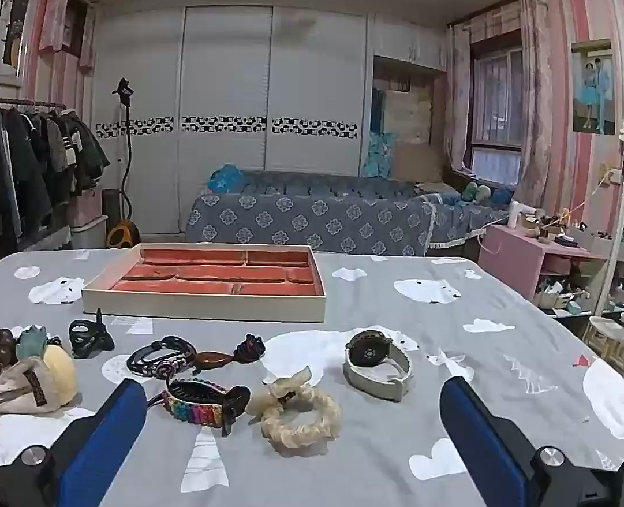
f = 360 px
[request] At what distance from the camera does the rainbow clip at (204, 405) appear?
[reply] Approximately 25.7 centimetres.
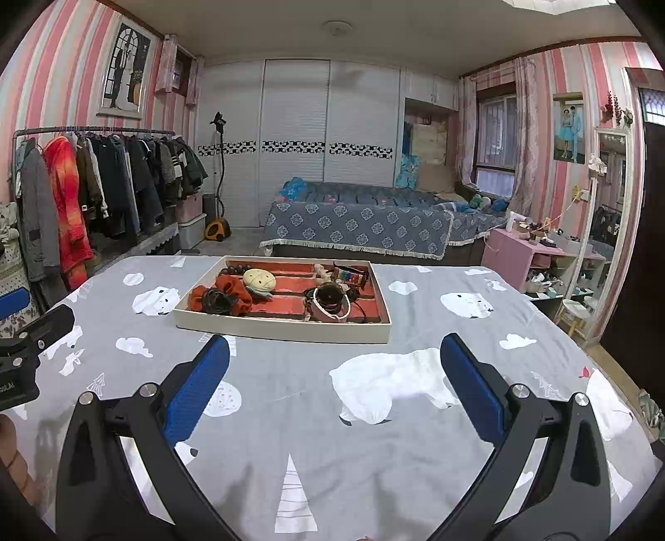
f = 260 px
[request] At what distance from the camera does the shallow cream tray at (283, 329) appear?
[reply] Approximately 35.0 centimetres.
